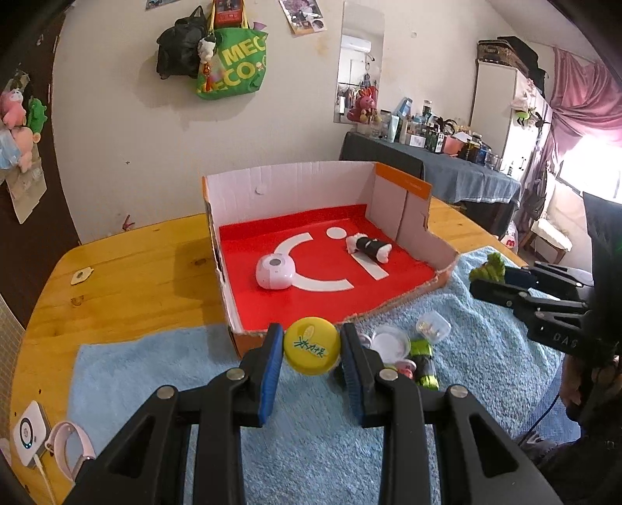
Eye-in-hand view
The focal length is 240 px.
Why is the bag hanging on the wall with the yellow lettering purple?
The hanging bag with yellow lettering is actually green, not purple.
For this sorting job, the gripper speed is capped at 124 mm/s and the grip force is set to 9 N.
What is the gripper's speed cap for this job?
The gripper's speed is capped at 124 mm/s.
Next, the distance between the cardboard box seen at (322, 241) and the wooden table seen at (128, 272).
Around 31.9 centimeters.
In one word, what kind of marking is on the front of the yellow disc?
Writing
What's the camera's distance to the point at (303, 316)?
The depth is 25.1 centimeters.
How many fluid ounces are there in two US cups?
16 fluid ounces
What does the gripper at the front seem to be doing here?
Picking up a round yellow object
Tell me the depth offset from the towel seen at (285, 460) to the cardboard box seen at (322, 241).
Around 23.1 centimeters, I think.
